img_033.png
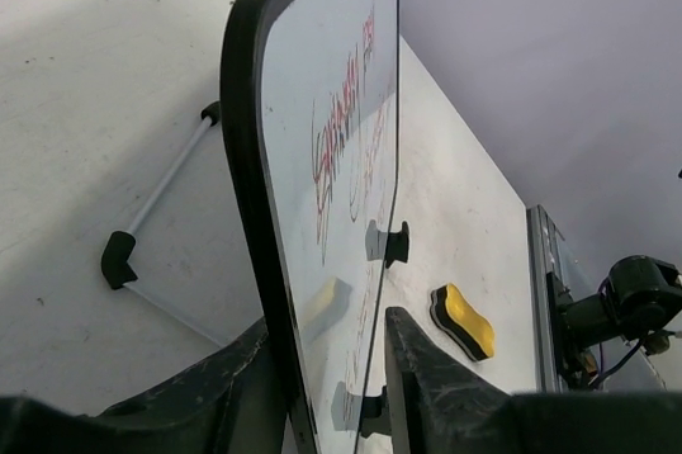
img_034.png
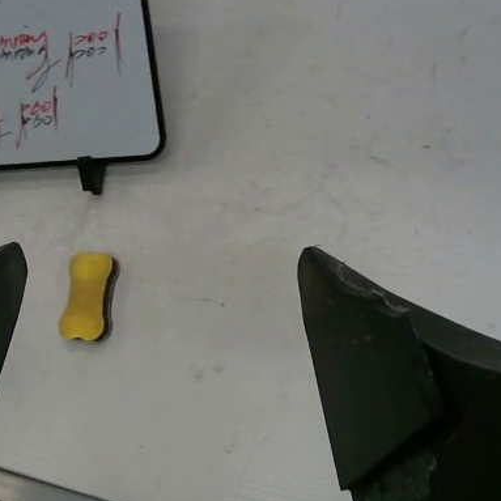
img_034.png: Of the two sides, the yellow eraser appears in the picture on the left.
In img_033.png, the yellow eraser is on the right.
